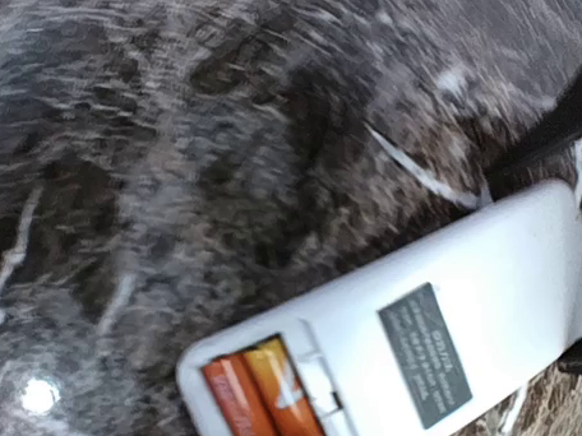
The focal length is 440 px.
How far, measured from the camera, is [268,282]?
11.7 cm

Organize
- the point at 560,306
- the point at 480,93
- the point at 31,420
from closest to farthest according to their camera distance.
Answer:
the point at 31,420
the point at 560,306
the point at 480,93

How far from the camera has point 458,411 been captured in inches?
4.19

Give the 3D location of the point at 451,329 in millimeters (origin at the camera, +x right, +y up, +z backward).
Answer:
(42, -29, -108)

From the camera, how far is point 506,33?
14.8cm

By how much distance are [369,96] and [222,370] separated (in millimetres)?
90

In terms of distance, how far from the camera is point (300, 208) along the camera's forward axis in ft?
0.398

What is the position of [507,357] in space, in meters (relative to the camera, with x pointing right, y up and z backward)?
(0.062, -0.039, -0.111)

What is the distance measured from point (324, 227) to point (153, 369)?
6.1 cm

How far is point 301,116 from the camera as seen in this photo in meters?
0.124

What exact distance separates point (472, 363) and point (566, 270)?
45mm

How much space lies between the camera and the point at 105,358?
0.105 m

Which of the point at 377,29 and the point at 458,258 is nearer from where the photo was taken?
the point at 458,258

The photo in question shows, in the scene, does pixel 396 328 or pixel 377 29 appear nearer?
pixel 396 328

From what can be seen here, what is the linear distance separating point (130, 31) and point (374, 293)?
101 mm

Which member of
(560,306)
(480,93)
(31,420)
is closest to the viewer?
(31,420)

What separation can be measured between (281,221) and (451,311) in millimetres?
52

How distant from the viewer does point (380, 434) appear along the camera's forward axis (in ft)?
0.334

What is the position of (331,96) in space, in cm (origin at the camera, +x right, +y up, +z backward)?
(1.2, 3.6, -12.7)

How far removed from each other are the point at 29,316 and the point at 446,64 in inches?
5.96

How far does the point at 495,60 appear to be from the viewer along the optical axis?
145mm

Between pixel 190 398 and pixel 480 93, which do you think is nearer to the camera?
pixel 190 398

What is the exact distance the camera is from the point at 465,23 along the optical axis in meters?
0.144
